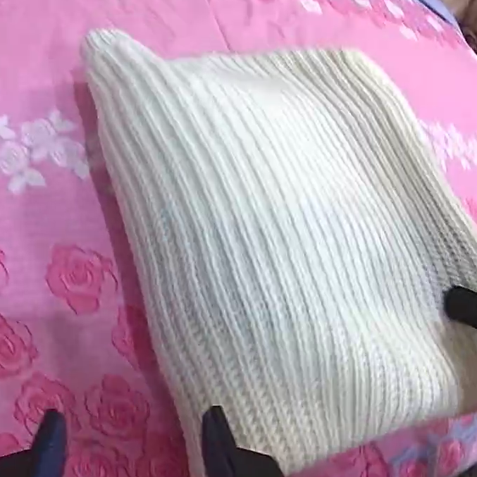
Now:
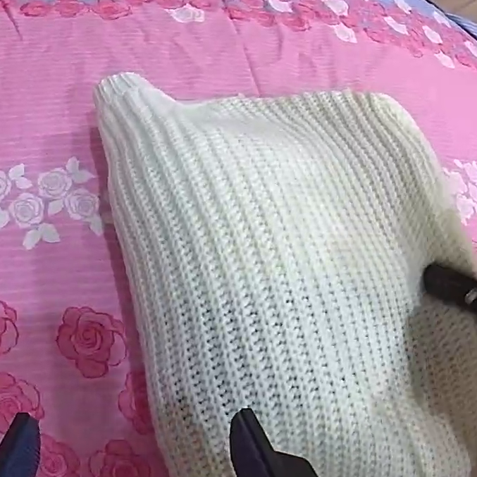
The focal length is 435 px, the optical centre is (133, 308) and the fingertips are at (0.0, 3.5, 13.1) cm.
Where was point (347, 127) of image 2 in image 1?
[319, 77]
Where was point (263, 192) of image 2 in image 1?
[250, 132]
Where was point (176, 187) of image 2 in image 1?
[171, 127]
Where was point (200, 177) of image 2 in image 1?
[194, 118]
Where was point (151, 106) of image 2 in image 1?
[142, 54]
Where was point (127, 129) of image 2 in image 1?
[121, 73]
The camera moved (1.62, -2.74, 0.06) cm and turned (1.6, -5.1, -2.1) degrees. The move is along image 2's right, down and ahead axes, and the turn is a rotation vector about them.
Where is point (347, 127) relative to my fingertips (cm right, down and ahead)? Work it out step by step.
Same point in image 1: (319, 77)
Lens distortion: too large to triangulate
Depth ≈ 22.7 cm
Right of the camera ≈ 13.1 cm
Down from the camera ≈ -11.1 cm
Offset = (right, down, depth) - fingertips = (13.1, -11.1, 22.7) - (0.0, 3.5, 13.1) = (13.1, -14.6, 9.6) cm
Between the fingers? no
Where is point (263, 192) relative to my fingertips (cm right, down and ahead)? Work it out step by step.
Same point in image 1: (250, 132)
Lens distortion: too large to triangulate
Depth ≈ 19.9 cm
Right of the camera ≈ 6.3 cm
Down from the camera ≈ -5.6 cm
Offset = (right, down, depth) - fingertips = (6.3, -5.6, 19.9) - (0.0, 3.5, 13.1) = (6.3, -9.1, 6.8) cm
Between the fingers? no
